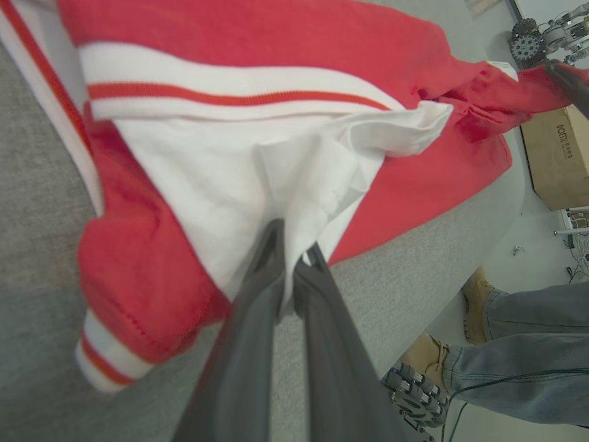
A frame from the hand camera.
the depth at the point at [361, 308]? 168 millimetres
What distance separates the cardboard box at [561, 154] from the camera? 1773 millimetres
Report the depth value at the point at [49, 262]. 78 millimetres
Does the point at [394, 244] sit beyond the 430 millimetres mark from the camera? nope
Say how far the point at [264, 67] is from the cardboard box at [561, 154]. 2323 millimetres
